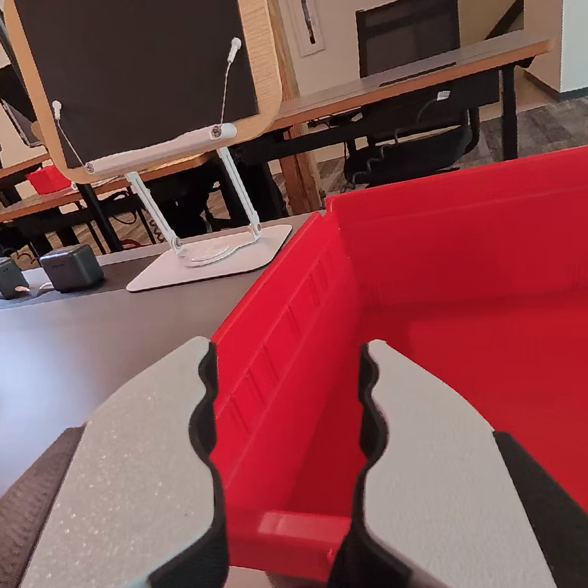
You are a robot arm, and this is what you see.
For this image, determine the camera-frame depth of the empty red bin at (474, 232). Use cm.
Roughly 37.7 centimeters from the viewpoint.
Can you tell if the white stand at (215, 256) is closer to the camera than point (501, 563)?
no
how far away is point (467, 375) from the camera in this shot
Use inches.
Roughly 12.2 inches.
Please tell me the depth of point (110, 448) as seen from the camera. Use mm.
83 millimeters from the camera.
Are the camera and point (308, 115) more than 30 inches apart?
yes
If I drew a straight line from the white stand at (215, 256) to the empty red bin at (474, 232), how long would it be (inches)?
I get 15.4 inches.
